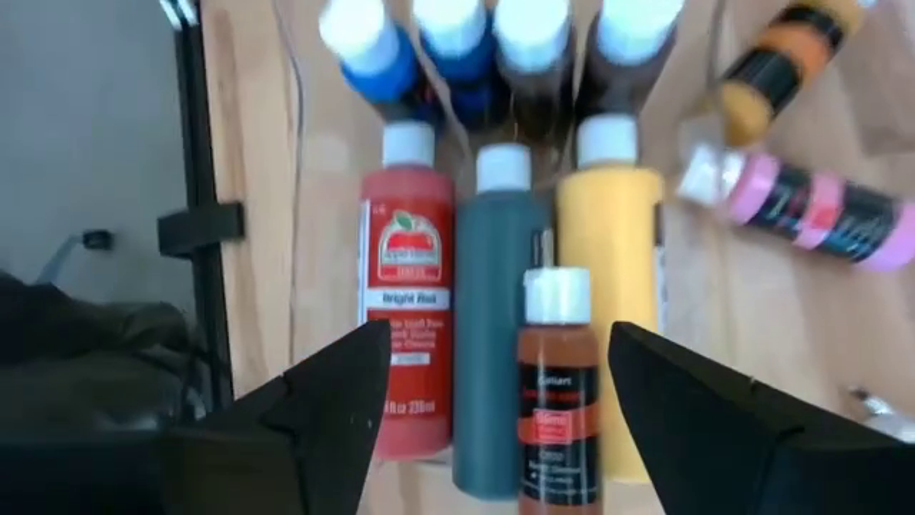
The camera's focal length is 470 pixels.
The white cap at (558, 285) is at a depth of 7 inches.
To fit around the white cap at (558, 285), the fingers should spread 1 inch.
